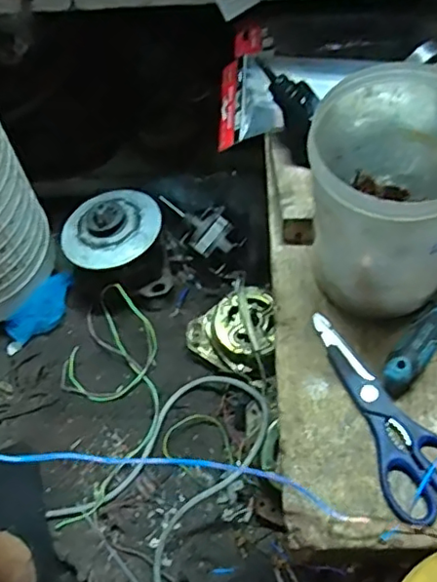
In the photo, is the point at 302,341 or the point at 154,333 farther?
the point at 154,333

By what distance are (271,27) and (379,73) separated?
0.293 m

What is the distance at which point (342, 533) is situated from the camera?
450mm

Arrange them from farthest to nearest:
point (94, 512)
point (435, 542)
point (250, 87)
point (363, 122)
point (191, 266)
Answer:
point (191, 266) > point (94, 512) > point (250, 87) > point (363, 122) > point (435, 542)

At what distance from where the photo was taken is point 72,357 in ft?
2.901

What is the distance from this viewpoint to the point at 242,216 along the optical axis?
0.868 m

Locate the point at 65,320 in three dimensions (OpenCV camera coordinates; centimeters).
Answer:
(-24.2, 4.8, 92.6)

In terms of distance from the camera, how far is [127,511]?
763mm

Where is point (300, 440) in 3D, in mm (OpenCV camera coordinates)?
(72, 130, 494)

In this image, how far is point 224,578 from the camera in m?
0.675

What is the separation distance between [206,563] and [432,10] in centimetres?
70.1

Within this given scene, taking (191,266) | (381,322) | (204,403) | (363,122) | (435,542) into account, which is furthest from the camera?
(191,266)

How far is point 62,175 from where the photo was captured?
1.005 m

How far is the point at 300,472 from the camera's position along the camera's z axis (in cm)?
48.0

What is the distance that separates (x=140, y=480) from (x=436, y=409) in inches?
17.38

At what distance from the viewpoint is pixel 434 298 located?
53.6 centimetres

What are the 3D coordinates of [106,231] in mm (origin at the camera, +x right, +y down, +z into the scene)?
(-163, -86, 863)

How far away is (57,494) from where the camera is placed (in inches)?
31.24

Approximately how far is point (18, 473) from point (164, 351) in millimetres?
270

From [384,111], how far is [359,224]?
0.120 metres

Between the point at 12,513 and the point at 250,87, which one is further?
the point at 12,513

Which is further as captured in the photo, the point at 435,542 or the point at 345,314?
the point at 345,314

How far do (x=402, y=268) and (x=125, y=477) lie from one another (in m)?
0.504
